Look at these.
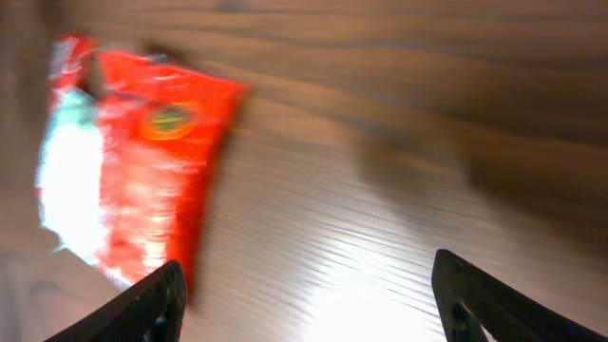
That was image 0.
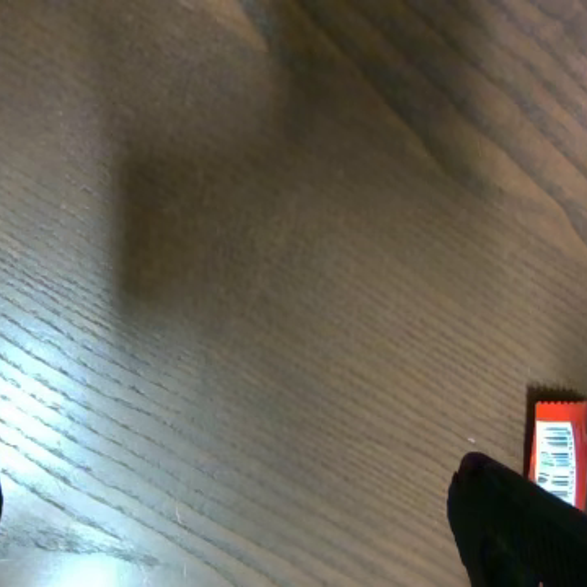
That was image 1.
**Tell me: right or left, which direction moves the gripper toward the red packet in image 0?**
left

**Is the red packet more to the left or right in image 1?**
right

